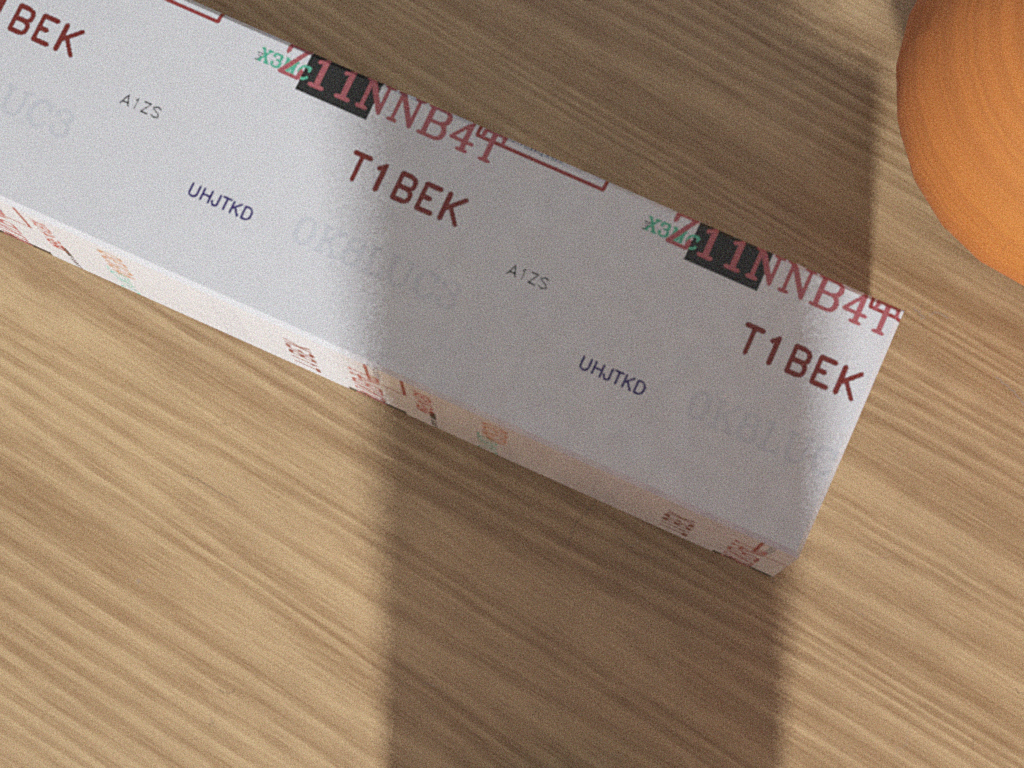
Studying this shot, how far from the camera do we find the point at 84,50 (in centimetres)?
33.3

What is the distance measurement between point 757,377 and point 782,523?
0.93 inches

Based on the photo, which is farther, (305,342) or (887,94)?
(887,94)

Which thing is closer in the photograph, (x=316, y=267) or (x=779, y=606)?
(x=316, y=267)

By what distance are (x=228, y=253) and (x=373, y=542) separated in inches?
2.33

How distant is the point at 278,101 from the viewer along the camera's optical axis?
0.332 meters

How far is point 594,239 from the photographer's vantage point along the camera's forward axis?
32.8cm

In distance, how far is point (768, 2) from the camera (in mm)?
372

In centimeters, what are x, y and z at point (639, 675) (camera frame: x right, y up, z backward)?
(2.2, -5.0, -34.9)

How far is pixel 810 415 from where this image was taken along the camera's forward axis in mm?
323

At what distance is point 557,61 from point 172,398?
92 millimetres

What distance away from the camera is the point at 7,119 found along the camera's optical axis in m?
0.331

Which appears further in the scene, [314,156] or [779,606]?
[779,606]

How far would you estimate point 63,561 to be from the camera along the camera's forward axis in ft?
1.156

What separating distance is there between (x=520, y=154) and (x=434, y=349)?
35mm

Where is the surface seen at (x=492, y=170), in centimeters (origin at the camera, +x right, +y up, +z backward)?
(-0.3, 3.5, -33.0)

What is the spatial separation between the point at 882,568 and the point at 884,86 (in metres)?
0.088

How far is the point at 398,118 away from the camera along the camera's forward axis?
332mm

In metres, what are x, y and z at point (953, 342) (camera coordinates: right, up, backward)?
(0.078, 0.007, -0.360)

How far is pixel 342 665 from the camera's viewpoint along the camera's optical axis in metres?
0.349

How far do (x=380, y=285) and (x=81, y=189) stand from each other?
0.051 m
